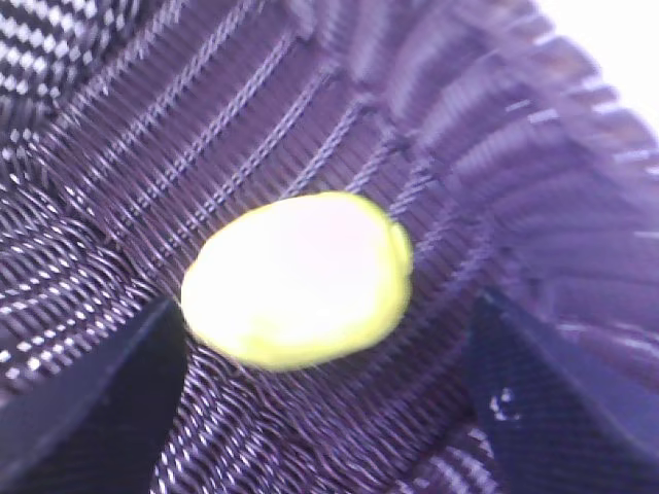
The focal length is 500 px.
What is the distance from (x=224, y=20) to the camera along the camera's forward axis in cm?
25.3

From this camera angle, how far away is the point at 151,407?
0.102m

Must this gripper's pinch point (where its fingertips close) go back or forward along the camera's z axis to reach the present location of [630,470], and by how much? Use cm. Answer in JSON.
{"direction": "back", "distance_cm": 6.3}

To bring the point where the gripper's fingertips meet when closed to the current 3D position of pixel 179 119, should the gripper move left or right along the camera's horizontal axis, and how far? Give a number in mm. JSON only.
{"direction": "left", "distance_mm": 77}

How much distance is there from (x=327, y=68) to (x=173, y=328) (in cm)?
17.0

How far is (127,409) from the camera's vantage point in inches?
3.58

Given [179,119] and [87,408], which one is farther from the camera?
[179,119]

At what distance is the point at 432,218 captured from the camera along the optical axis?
245mm

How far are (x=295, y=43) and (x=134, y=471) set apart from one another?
20.6 centimetres

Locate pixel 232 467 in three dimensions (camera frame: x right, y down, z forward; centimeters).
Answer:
(-4.5, 10.9, 23.2)

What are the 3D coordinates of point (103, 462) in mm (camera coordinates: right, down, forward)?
(-37, 38, 82)

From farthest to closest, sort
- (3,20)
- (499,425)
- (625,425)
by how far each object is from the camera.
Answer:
(3,20)
(499,425)
(625,425)

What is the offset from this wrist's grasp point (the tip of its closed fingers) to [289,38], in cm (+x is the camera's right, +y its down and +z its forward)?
(-1.9, -11.9, 12.8)

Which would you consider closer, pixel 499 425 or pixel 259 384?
pixel 499 425

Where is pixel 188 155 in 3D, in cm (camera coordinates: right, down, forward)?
(-7.3, -3.7, 26.0)

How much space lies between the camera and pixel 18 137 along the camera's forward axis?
0.268 m

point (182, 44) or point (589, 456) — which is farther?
point (182, 44)

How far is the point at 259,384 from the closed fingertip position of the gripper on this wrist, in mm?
152

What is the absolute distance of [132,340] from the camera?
0.096 meters

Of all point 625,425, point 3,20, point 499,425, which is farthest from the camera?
point 3,20

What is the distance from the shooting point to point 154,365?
10.3 cm

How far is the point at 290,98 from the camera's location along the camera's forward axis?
0.824ft

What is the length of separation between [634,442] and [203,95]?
9.41 inches

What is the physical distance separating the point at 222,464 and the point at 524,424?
178 mm

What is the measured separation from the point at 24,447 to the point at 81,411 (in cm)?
1.0

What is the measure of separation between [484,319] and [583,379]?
2.7 centimetres

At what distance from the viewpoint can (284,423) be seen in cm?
25.6
